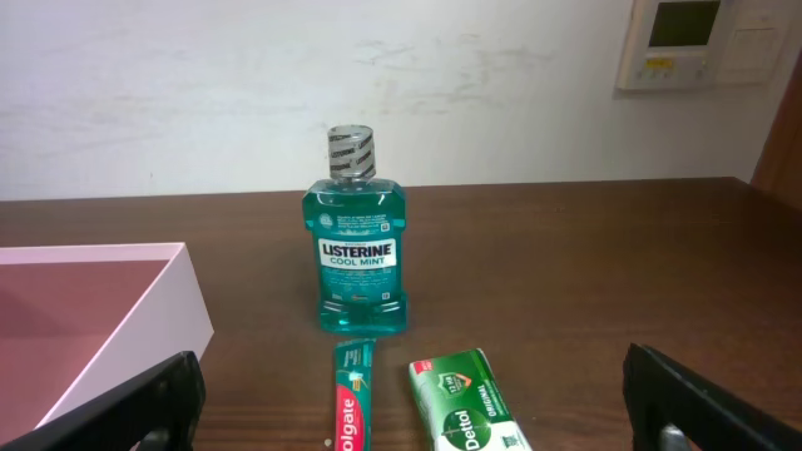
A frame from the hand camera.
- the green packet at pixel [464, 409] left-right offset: Right by 1.6 in
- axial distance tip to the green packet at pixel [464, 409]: 4.5 in
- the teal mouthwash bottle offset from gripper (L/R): Left by 1.3 in
